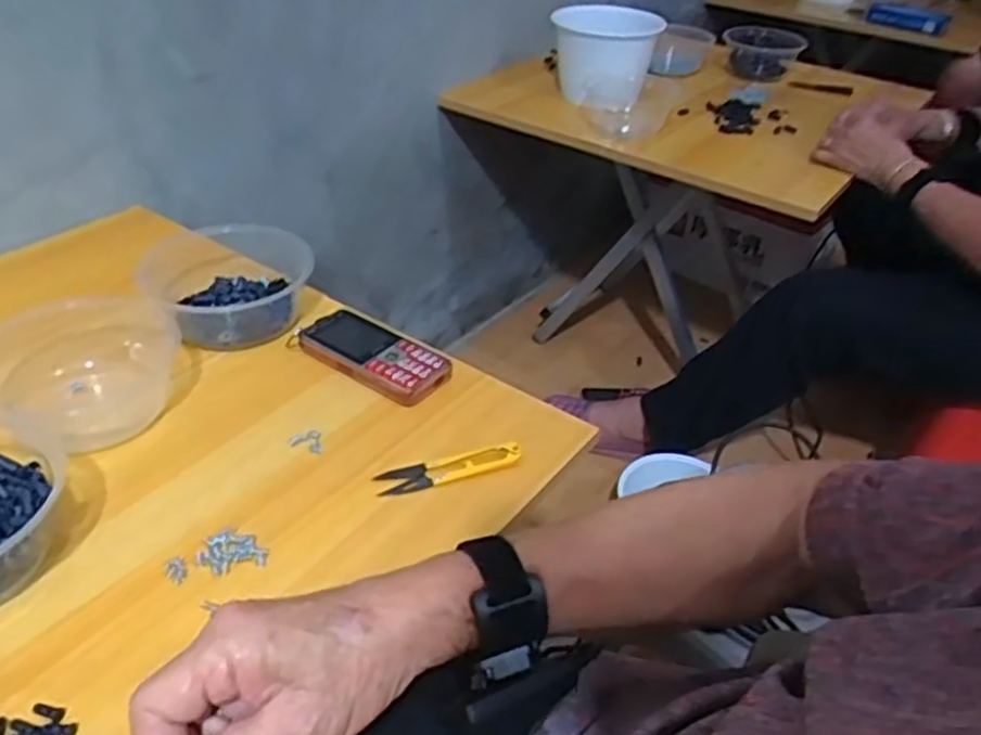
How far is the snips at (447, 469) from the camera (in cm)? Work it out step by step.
Edges: (375, 481), (520, 447)
Real size parallel to the image plane ≈ 10.6 cm
Size in pixels = √((520 - 375)² + (481 - 447)²) = 149 px
Focal length ≈ 790 px
Distance from the camera = focal length · real size / size in pixels = 790 · 10.6 / 149 = 56.2 cm
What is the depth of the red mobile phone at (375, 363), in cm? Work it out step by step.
Edges: (314, 321), (437, 387)
Real size parallel to the image plane ≈ 11.7 cm
Size in pixels = √((437 - 314)² + (387 - 321)²) = 140 px
Distance from the camera = focal length · real size / size in pixels = 790 · 11.7 / 140 = 66.0 cm
